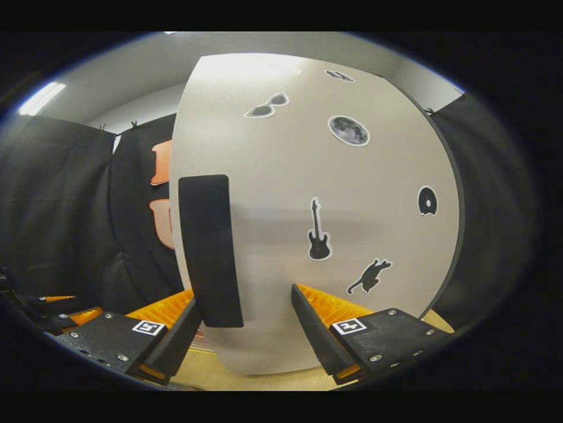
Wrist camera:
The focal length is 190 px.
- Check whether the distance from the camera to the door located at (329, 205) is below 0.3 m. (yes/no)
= Yes.
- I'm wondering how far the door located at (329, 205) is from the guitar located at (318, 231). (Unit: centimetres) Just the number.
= 2.5
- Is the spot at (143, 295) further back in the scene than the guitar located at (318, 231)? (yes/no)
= Yes.
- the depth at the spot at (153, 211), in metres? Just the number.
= 0.878
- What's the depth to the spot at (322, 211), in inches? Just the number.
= 5.9
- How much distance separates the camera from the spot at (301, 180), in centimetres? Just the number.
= 14.8
